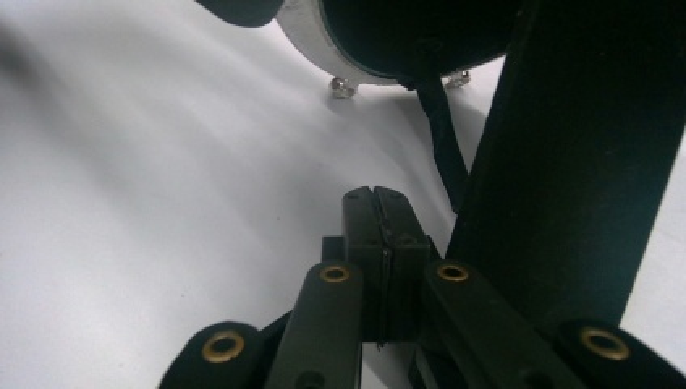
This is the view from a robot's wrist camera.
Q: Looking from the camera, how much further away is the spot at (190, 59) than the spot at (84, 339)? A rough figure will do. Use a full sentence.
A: The distance from the camera to the spot at (190, 59) exceeds that to the spot at (84, 339) by 7 cm.
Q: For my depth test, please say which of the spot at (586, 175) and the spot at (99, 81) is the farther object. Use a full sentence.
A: Looking at the spot at (586, 175) and the spot at (99, 81), the one further back is the spot at (99, 81).
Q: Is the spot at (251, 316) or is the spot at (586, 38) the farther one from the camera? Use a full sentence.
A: When the spot at (251, 316) and the spot at (586, 38) are compared by camera distance, the farther is the spot at (251, 316).
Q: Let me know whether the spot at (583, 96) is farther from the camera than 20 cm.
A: No.
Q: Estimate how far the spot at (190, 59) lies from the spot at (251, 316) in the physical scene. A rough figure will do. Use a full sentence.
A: The estimated distance from the spot at (190, 59) to the spot at (251, 316) is 13 cm.
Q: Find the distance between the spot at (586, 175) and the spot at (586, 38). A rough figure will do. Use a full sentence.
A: A straight line from the spot at (586, 175) to the spot at (586, 38) would be 3 cm long.
